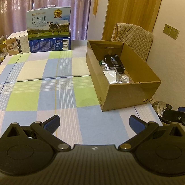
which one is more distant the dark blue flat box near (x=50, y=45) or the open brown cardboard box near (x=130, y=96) The dark blue flat box.
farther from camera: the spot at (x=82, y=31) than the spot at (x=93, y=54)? Yes.
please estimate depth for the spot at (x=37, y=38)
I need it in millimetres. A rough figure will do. Approx. 538 millimeters.
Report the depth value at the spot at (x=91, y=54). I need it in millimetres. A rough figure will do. Approx. 433 millimeters.
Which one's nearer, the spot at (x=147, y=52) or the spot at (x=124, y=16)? The spot at (x=124, y=16).
